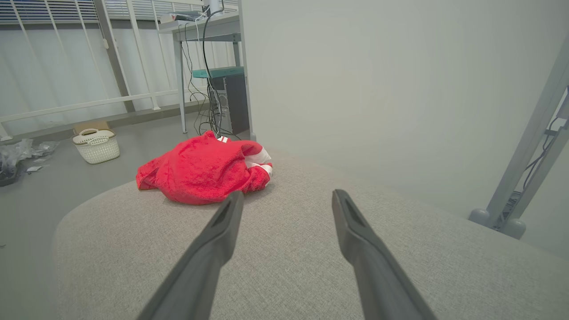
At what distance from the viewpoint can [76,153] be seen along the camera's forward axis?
1547 mm

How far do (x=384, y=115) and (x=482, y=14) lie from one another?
0.29 metres

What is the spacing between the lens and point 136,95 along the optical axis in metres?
2.04

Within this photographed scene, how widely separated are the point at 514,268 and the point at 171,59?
2.65m

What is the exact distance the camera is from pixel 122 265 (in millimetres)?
260

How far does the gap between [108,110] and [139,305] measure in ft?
7.74

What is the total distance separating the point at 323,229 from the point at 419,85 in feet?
1.52

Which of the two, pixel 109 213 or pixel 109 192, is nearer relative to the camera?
pixel 109 213

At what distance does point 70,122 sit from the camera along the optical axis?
70.48 inches

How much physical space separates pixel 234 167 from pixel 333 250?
184 millimetres

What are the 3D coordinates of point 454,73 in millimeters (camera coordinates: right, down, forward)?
(376, -193, 483)

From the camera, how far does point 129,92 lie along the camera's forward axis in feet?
6.59

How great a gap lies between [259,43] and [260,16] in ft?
0.30

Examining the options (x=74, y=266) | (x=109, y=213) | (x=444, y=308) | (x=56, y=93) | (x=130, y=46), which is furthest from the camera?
(x=130, y=46)

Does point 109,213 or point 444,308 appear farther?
point 109,213

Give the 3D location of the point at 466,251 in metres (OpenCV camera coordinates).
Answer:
(0.225, 0.114, 0.267)

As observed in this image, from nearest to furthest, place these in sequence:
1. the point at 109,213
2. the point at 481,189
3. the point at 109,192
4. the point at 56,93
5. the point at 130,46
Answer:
the point at 109,213
the point at 109,192
the point at 481,189
the point at 56,93
the point at 130,46

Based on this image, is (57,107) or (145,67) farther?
(145,67)

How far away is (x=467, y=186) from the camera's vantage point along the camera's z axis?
0.54m

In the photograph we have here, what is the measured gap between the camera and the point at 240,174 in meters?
0.34

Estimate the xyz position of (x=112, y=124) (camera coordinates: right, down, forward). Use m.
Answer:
(-1.547, -0.317, 1.947)

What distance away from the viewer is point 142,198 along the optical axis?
37.9 cm

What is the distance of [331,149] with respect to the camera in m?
0.79
